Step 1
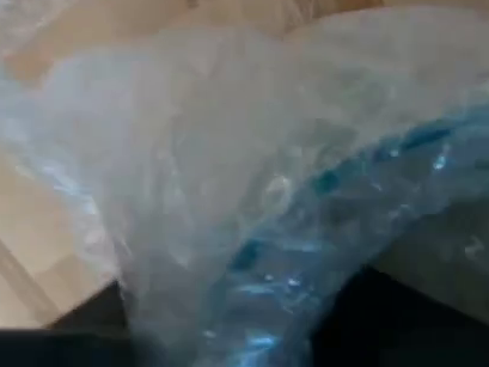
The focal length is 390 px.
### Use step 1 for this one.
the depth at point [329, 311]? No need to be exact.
8 cm

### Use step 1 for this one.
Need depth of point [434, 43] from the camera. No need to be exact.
13 cm

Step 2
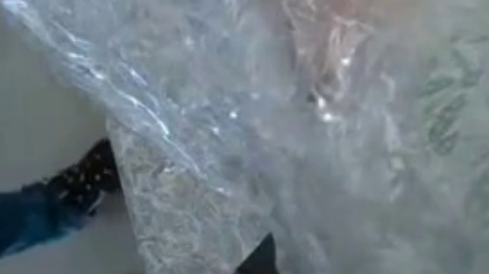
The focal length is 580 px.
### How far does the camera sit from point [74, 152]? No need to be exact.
134 cm

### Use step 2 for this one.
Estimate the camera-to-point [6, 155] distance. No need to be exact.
142 cm

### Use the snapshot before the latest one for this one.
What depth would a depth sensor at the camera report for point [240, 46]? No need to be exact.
13 cm

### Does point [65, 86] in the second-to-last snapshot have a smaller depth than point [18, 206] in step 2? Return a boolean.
true

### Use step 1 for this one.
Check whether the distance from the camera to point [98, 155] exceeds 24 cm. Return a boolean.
false

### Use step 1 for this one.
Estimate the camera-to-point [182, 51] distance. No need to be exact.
13 cm

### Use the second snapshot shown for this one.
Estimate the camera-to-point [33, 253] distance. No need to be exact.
135 cm

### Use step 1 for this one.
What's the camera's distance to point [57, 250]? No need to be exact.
15 cm

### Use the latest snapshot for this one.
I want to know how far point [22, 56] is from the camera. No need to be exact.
141 cm

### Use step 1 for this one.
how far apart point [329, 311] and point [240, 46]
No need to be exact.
9 cm

